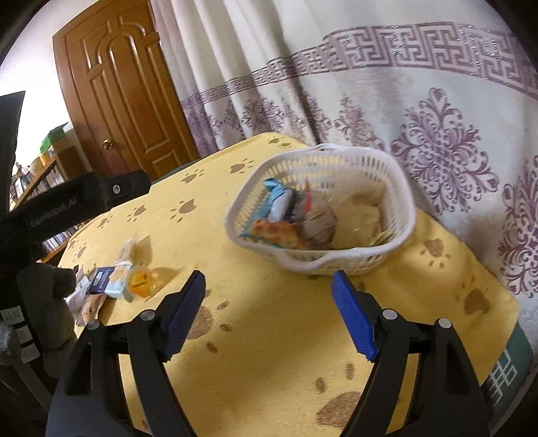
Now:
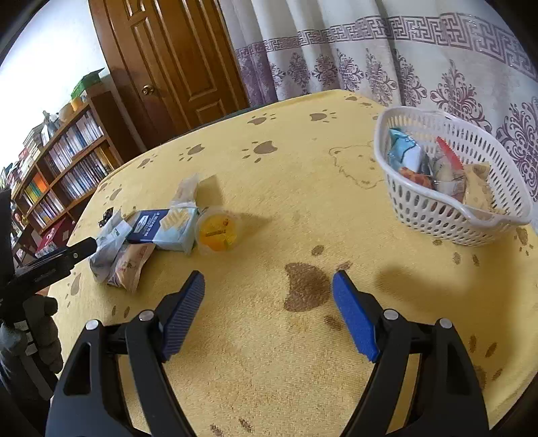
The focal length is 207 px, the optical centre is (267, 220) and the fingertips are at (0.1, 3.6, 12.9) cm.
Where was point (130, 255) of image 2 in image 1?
[90, 303]
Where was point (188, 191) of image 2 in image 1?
[127, 251]
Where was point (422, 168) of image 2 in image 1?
[293, 210]
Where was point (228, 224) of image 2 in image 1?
[147, 277]
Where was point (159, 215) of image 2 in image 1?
[109, 272]
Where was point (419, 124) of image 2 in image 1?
[304, 164]
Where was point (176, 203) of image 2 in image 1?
[119, 261]
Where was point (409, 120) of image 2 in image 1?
[294, 163]
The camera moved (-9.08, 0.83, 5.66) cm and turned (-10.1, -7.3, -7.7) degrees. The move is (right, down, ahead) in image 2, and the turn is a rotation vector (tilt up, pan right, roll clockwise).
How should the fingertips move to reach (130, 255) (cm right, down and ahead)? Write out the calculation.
Match in image 1: (90, 303)
Lens distortion: too large to triangulate
Estimated depth: about 20.1 cm
Right of the camera: about -16.0 cm
Down from the camera: about 4.2 cm
From the fingertips = (right, down, depth) - fingertips = (-16.0, 4.2, 20.1) - (0.1, 3.6, 12.9) = (-16.1, 0.6, 7.2) cm
If I closed now, would that point be between the fingertips? no
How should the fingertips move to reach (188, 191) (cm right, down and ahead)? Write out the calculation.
Match in image 1: (127, 251)
Lens distortion: too large to triangulate
Estimated depth: about 24.7 cm
Right of the camera: about -10.0 cm
Down from the camera: about -3.6 cm
From the fingertips = (right, down, depth) - fingertips = (-10.0, -3.6, 24.7) - (0.1, 3.6, 12.9) = (-10.1, -7.2, 11.8) cm
If I closed now, would that point be between the fingertips? no
